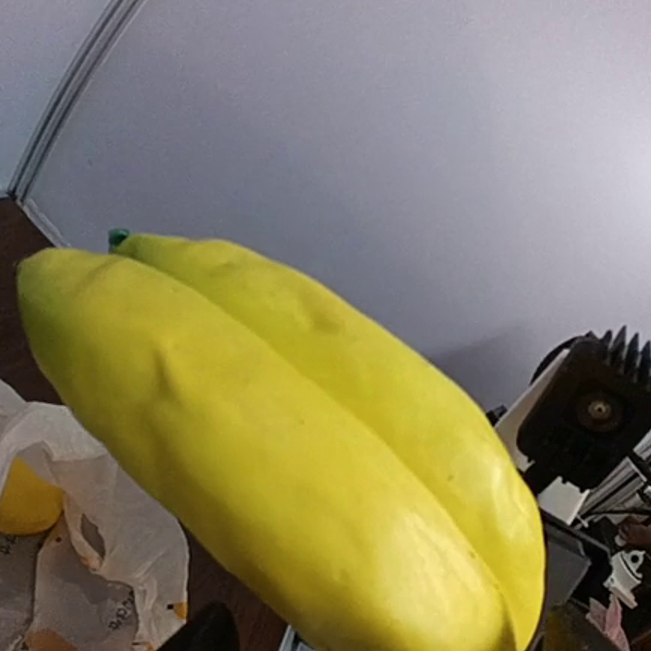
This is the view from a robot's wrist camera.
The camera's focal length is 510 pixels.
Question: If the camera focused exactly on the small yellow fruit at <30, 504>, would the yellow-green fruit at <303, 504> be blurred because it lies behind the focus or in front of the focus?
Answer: In front of the focus

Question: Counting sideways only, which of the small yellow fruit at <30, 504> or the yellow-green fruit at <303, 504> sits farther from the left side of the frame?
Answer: The yellow-green fruit

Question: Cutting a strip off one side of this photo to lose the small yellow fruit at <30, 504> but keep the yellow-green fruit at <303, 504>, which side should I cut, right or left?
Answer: Left

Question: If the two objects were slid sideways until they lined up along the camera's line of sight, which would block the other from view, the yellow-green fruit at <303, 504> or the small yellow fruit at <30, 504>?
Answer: The yellow-green fruit

